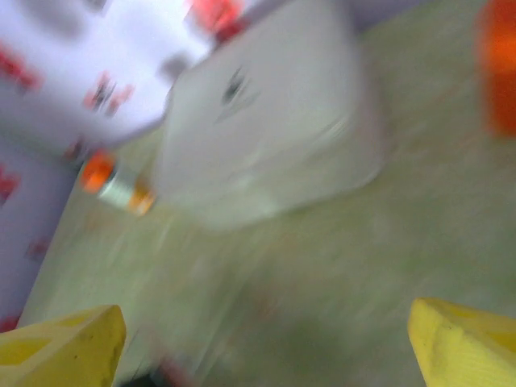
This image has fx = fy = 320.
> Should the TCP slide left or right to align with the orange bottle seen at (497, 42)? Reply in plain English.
With respect to the fingers, the orange bottle seen at (497, 42) is located on the right.
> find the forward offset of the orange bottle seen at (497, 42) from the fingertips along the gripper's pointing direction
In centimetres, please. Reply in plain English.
Moving straight along its axis, the tool tip reaches the level of the orange bottle seen at (497, 42) after 15.2 centimetres.
